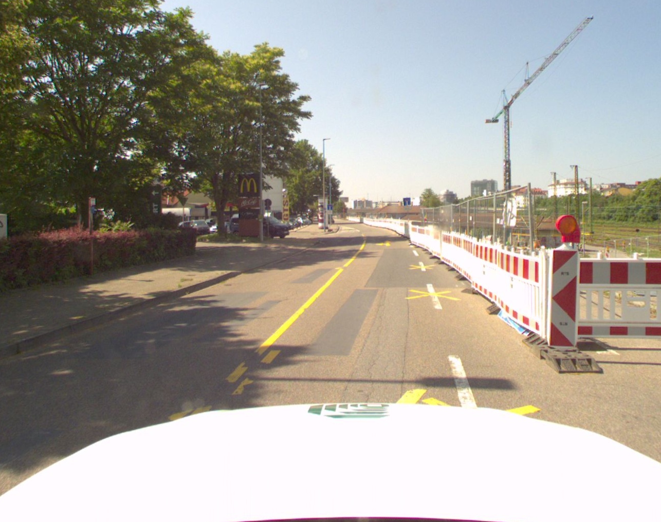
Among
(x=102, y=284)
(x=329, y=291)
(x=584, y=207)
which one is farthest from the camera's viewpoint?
(x=584, y=207)

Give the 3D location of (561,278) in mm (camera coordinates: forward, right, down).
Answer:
(5263, 2447, 167)

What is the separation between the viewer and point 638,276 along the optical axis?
573cm

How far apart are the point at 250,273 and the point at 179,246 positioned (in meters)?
5.08

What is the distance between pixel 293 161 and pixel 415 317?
30752mm

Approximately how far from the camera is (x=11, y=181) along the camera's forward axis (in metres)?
22.1

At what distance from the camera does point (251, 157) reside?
3325 centimetres

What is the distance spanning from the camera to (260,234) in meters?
34.1

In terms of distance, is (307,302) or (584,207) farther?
(584,207)

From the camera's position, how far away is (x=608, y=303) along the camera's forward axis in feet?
28.6

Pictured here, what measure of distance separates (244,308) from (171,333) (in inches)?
81.7

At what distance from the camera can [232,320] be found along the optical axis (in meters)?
7.84

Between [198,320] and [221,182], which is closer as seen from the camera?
[198,320]

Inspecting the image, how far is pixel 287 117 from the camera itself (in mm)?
34297

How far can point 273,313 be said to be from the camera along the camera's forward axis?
27.1 feet

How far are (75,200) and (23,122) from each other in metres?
3.45

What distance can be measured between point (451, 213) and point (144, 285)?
10.4 metres

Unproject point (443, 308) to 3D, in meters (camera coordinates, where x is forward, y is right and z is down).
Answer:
(8.34, 1.88, 0.75)

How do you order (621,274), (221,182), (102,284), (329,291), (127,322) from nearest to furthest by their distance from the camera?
(621,274) → (127,322) → (329,291) → (102,284) → (221,182)

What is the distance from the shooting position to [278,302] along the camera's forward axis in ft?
31.0

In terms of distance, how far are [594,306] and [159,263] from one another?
13.5 metres

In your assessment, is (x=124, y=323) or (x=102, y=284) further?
(x=102, y=284)

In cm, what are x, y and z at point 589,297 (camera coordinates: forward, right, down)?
(933, 485, 66)
